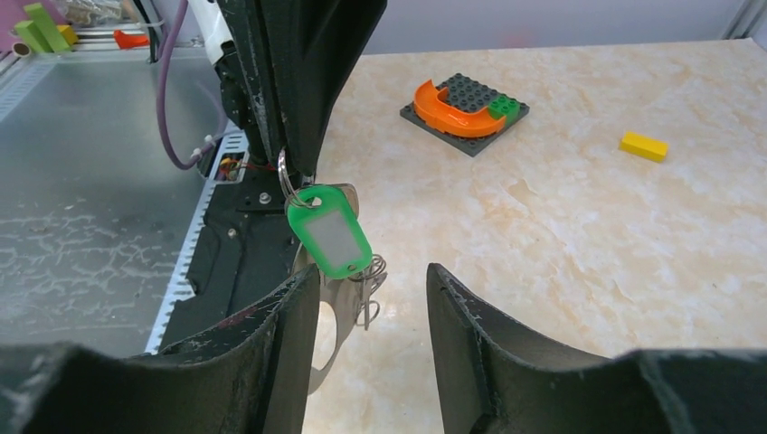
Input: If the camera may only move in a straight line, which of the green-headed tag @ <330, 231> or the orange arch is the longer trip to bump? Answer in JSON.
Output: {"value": "the orange arch"}
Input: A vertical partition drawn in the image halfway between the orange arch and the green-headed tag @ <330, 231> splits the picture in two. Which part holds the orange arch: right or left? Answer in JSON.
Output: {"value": "right"}
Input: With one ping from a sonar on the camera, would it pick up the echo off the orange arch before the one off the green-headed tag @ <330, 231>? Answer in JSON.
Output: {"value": "no"}
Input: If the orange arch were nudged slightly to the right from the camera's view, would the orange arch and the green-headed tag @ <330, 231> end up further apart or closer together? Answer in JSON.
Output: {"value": "further apart"}
